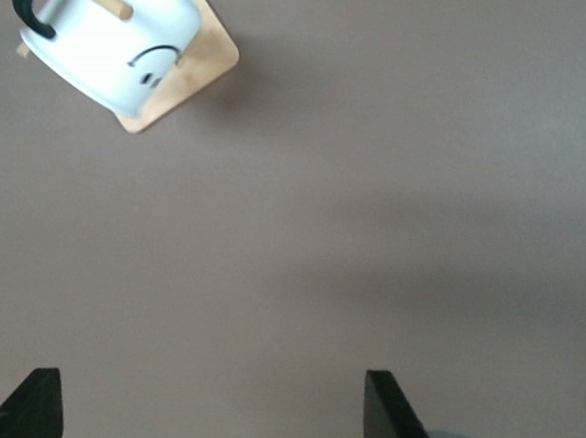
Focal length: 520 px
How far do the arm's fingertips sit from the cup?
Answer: 22.5 centimetres
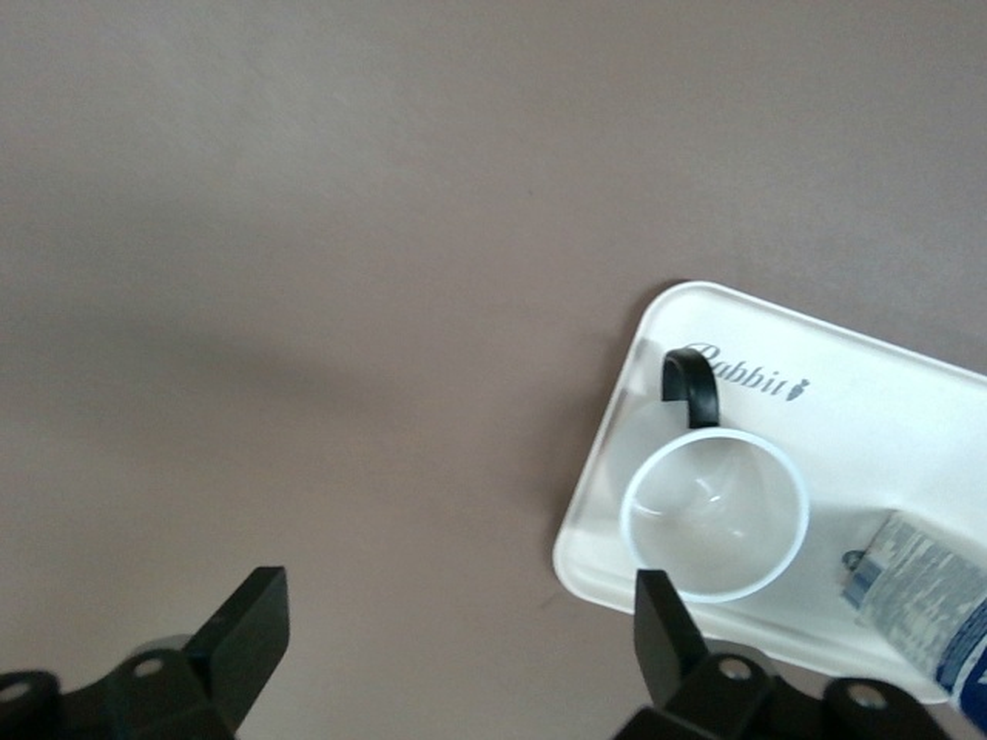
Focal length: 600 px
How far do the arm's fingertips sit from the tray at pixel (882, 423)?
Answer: 33.5 centimetres
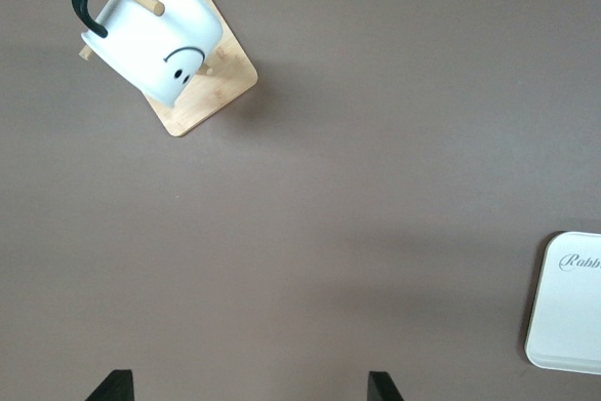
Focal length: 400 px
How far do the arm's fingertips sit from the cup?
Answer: 27.5 centimetres
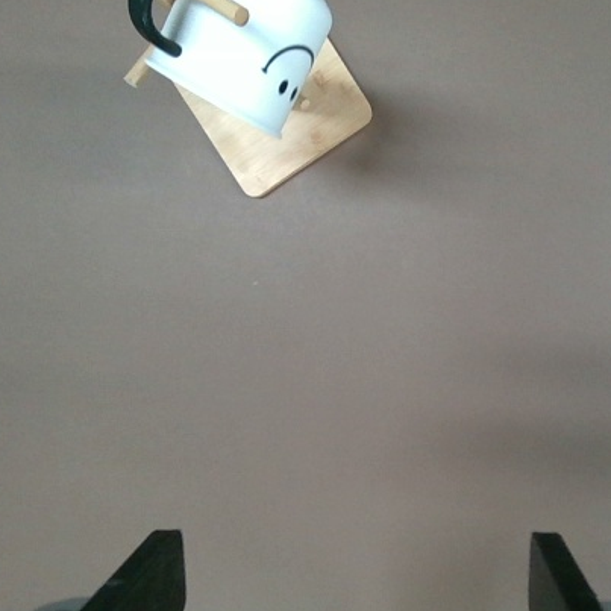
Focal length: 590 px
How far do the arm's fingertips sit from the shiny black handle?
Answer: 28.6 centimetres
